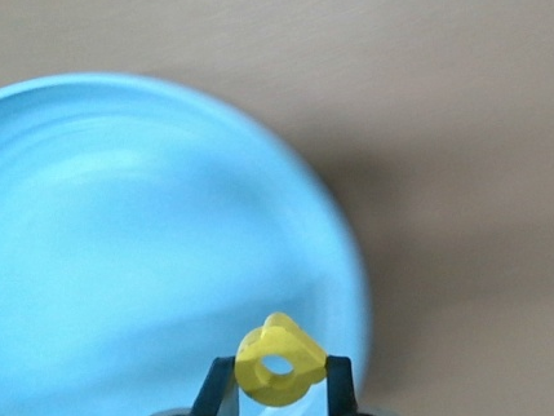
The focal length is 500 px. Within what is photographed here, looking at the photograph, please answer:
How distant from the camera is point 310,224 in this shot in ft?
0.634

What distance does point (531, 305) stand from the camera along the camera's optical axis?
8.63 inches

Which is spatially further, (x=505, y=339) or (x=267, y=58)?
(x=505, y=339)

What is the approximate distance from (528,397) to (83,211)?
8.61 inches

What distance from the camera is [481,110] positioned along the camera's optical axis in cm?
20.0

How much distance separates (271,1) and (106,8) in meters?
0.065

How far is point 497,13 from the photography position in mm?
191

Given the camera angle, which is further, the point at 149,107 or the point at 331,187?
the point at 331,187

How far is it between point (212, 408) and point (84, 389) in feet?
0.403

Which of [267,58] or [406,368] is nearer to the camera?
[267,58]

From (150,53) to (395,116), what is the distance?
102 mm

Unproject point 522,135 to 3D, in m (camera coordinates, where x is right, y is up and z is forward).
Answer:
(0.103, 0.031, 0.202)

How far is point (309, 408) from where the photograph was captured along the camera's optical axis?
0.213 meters

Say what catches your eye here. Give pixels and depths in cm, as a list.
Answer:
- blue plate (49, 269): 21.9 cm

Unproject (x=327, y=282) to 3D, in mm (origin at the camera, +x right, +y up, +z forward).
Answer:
(20, -30, 200)

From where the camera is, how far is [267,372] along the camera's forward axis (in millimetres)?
152

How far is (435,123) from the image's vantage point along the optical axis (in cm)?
20.2

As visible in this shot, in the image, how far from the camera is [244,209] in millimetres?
207
